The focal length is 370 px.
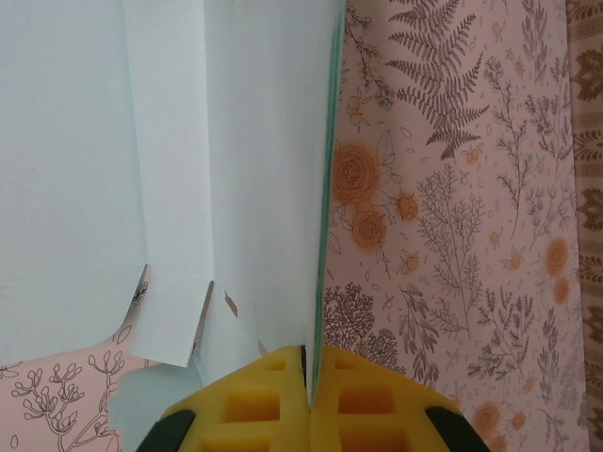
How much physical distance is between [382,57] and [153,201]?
0.18 m

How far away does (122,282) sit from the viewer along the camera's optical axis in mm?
196

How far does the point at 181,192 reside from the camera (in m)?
0.20

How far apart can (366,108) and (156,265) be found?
17.1 cm

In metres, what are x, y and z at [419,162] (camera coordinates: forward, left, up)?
(0.283, -0.089, 0.049)

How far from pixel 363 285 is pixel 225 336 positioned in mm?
119

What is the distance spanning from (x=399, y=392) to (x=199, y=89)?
17.5 cm

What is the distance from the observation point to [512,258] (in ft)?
1.14

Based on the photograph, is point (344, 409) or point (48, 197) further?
point (48, 197)

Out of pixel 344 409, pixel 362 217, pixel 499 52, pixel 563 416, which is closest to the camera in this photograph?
pixel 344 409

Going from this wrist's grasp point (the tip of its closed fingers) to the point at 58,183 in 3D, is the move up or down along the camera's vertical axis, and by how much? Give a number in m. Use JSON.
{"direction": "up", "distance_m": 0.056}

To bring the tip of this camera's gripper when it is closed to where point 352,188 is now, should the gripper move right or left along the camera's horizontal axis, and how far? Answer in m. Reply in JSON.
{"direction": "right", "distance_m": 0.033}

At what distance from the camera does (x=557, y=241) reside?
377 millimetres

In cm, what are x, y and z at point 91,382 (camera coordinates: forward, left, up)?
(19.6, 11.4, -8.4)

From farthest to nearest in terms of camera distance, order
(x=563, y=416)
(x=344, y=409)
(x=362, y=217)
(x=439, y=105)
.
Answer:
(x=563, y=416) > (x=439, y=105) > (x=362, y=217) > (x=344, y=409)

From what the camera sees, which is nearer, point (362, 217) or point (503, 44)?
point (362, 217)

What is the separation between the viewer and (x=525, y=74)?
0.33 meters

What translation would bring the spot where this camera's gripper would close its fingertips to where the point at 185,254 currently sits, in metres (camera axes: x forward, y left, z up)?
(0.112, 0.068, 0.019)

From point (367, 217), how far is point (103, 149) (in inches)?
6.76

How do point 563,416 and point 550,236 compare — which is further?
point 563,416

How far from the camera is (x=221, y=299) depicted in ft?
0.63

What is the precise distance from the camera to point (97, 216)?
188 mm

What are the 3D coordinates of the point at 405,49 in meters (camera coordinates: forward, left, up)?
(0.266, -0.074, 0.128)

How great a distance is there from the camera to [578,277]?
0.40m

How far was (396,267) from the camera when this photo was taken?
0.928 ft

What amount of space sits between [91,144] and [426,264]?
245 millimetres

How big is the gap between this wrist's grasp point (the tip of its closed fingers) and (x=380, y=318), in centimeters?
19.9
